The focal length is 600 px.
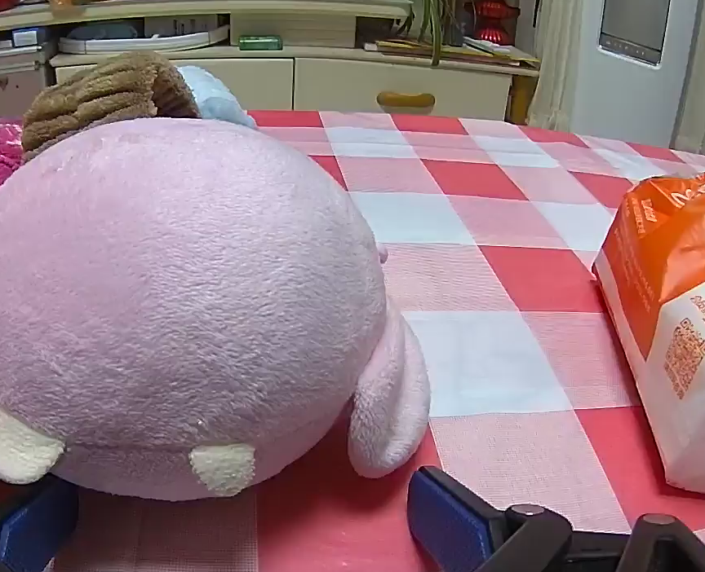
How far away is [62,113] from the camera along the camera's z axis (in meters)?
0.17

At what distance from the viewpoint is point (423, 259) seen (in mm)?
259

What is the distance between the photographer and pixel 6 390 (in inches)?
3.67

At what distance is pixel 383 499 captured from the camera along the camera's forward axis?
14.8 cm

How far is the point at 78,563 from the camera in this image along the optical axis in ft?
0.39

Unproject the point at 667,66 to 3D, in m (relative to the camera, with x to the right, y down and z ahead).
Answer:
(0.783, -0.532, 1.258)

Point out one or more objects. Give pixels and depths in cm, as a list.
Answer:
- pink round plush [166,305]: 9.6 cm
- red-and-white checked tablecloth [509,240]: 28.4 cm

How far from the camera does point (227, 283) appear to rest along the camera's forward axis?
100 millimetres

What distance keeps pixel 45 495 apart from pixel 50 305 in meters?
0.04

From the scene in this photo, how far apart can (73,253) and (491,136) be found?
37.2 cm

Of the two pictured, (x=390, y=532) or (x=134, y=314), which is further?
(x=390, y=532)

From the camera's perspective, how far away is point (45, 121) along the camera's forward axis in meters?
0.17

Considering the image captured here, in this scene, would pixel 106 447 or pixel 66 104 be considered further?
pixel 66 104

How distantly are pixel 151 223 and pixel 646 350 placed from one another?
0.529 feet

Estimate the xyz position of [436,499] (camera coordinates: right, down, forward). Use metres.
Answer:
(0.018, 0.042, 0.116)

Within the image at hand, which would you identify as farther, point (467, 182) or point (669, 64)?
point (669, 64)

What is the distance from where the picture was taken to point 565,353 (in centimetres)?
21.3

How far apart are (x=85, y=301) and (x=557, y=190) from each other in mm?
312
